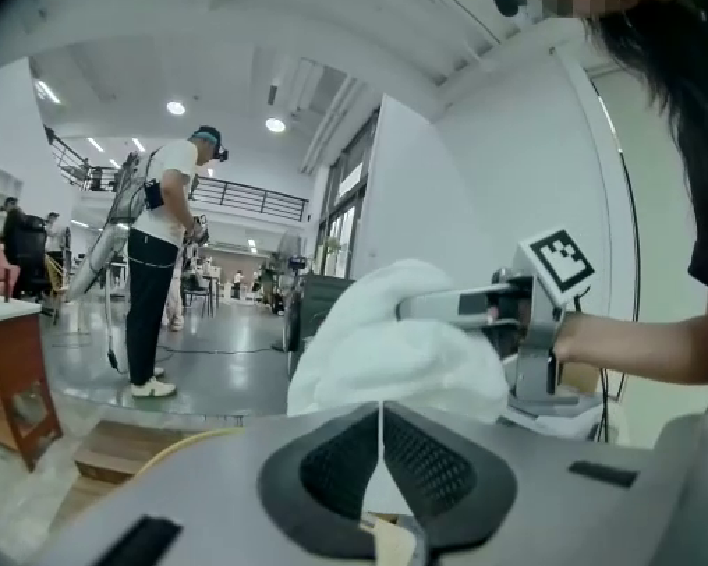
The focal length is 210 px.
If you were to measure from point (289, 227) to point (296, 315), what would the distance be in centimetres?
550.4

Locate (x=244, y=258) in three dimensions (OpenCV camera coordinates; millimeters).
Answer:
(-3192, -735, 5933)

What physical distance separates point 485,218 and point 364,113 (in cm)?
441.0

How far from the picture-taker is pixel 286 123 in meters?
5.05

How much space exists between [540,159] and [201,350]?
298.1 cm

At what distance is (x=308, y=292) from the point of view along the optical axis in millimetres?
1437

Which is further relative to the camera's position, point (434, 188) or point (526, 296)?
point (434, 188)

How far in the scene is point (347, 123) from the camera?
4357 millimetres

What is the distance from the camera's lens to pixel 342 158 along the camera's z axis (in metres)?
5.50

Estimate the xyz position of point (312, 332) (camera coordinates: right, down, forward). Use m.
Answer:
(-0.286, 0.336, 1.422)

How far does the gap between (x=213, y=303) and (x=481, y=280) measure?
4.71 m

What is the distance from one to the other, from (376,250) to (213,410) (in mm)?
1898

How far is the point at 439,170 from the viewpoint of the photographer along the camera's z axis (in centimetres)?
144.9

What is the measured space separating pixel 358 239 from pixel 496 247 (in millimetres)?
1849

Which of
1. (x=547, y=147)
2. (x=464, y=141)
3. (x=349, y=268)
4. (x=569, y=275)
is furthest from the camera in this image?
(x=349, y=268)

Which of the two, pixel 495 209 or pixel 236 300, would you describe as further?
pixel 236 300

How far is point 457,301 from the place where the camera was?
0.522ft

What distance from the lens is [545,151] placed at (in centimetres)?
72.8

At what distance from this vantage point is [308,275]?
144.3 centimetres

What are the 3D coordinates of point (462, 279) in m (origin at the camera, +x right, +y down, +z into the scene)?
(0.637, -0.028, 1.153)

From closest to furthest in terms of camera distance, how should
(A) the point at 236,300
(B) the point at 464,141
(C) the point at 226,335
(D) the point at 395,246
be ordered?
1. (B) the point at 464,141
2. (D) the point at 395,246
3. (C) the point at 226,335
4. (A) the point at 236,300

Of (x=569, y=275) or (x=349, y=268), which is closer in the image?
(x=569, y=275)

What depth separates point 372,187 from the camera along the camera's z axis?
8.181 feet
